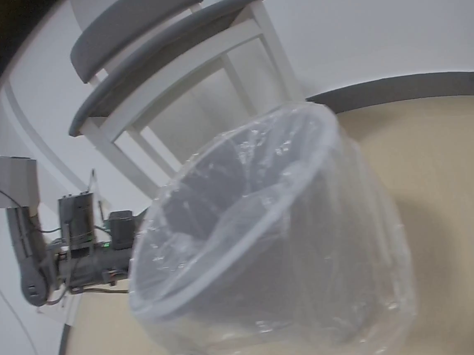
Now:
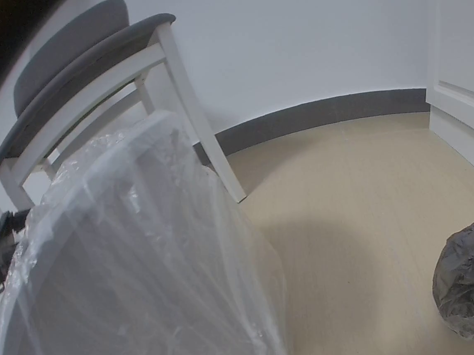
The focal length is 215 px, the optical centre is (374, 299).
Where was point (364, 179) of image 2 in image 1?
[447, 162]
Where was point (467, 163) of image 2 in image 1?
out of view
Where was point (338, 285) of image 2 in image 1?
[422, 255]
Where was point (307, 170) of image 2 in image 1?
[393, 147]
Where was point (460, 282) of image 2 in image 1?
out of view
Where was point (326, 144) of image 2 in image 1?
[408, 121]
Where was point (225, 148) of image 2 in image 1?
hidden
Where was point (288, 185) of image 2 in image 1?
[375, 159]
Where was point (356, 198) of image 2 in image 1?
[439, 179]
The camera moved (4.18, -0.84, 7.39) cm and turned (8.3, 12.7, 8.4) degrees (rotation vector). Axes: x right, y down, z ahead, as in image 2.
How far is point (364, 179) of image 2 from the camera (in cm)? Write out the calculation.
In image 1: (447, 162)
Lens distortion: too large to triangulate
Depth by eye ~ 41.8 cm
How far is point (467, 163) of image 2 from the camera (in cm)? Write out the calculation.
In image 1: out of view, so can't triangulate
Depth by eye ~ 44.0 cm
